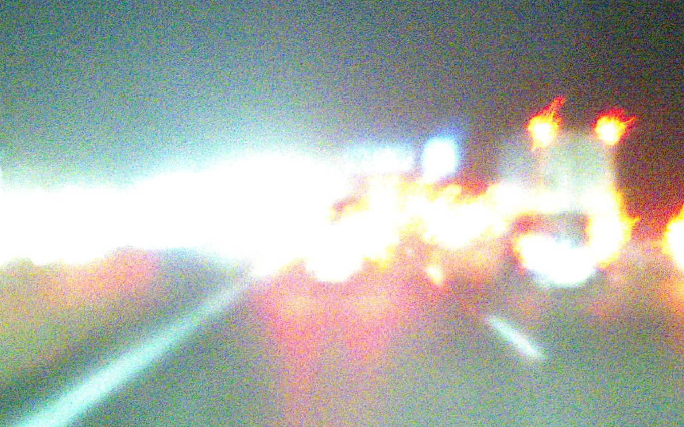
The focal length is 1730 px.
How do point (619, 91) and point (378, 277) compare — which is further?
point (619, 91)

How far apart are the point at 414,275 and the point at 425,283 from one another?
234 millimetres

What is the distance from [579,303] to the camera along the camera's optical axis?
27612 millimetres

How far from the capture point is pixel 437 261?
2881 cm

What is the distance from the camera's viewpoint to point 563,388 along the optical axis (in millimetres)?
14291

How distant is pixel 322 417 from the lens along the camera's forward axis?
12530mm

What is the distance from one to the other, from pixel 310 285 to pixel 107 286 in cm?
782

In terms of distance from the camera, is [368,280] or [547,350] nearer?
[547,350]

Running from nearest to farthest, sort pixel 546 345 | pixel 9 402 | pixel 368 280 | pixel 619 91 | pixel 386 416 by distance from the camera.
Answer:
pixel 386 416
pixel 9 402
pixel 546 345
pixel 368 280
pixel 619 91

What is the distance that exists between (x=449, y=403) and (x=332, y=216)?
15.7 m

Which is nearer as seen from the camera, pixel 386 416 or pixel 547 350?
pixel 386 416

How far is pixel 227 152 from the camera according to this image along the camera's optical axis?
5167 centimetres

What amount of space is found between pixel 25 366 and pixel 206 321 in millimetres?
6642

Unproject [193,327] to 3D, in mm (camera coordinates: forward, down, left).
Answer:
(20843, 1365, 1778)

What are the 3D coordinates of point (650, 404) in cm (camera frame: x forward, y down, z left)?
(1355, 148, -242)

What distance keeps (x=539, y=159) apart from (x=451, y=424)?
4500 centimetres

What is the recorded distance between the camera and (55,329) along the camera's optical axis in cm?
1744

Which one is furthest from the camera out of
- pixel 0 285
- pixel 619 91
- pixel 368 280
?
pixel 619 91

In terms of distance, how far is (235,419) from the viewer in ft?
41.2

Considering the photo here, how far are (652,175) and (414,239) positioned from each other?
29.3 m

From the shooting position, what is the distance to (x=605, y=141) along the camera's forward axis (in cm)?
5670

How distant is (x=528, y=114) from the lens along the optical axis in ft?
186

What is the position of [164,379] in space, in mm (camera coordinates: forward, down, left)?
(14957, 1421, 1536)
